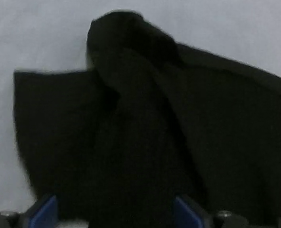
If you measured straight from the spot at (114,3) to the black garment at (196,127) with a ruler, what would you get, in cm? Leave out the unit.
18.7
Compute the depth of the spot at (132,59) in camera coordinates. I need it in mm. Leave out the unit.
241
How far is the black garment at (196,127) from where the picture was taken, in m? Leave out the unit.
0.222
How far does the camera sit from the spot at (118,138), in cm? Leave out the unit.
19.4
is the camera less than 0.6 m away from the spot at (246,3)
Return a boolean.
true
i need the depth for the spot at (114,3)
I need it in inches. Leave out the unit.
12.9
